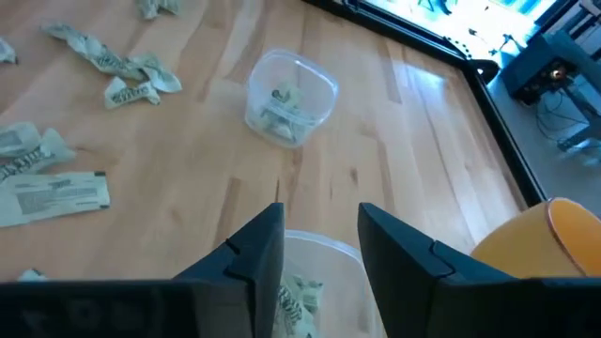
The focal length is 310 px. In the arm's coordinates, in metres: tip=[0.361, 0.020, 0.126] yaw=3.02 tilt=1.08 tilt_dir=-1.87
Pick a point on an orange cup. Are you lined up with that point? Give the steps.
Orange cup: pixel (546, 243)
Where the gripper would land, going straight down: (250, 316)
Error right in the image ≈ 0.201 m
Error up in the image ≈ 0.047 m
Image right, in the arm's axes = (cos(yaw), sin(yaw)) = (cos(3.02), sin(3.02)) = (-0.993, 0.121)
Image up, in the arm's axes = (-sin(yaw), cos(yaw)) = (-0.121, -0.993)
Move = error right · image right + error up · image up = 0.201 · (-0.993, 0.121) + 0.047 · (-0.121, -0.993) = (-0.205, -0.022) m
New position = tip + move = (0.361, 0.020) + (-0.205, -0.022) = (0.156, -0.002) m
Distance to move = √((-0.205)² + (-0.022)²) = 0.206 m
Lined up (within 0.02 m)? 0.206 ≥ 0.02, so no
